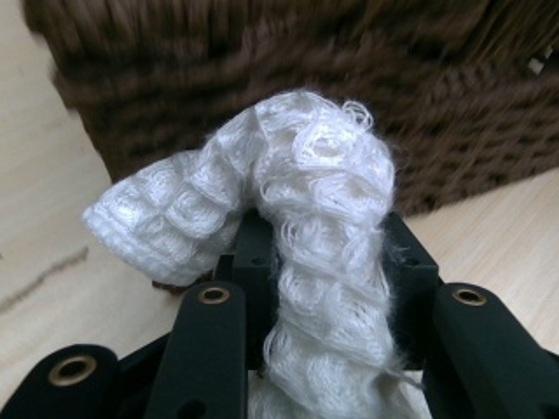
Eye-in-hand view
<question>Say whether the white knitted cloth at x=299, y=236 is located less than 1.9 inches from the camera that shot this. True or false?</question>
<answer>false</answer>
<question>What's the distance to the spot at x=44, y=152 from the camera position? Tell me briefly.</question>
<answer>7.8 inches from the camera.</answer>
<question>How far from the white knitted cloth at x=299, y=236 is the spot at x=224, y=124? Tell me briefly.</question>
<answer>1.1 inches or so.</answer>
<question>In this picture, how far from the camera is the spot at x=159, y=175? Tell me briefly.</question>
<answer>Approximately 3.2 inches.</answer>
<question>depth of the spot at x=224, y=124
Tell me briefly.</question>
<answer>Close to 3.0 inches.</answer>
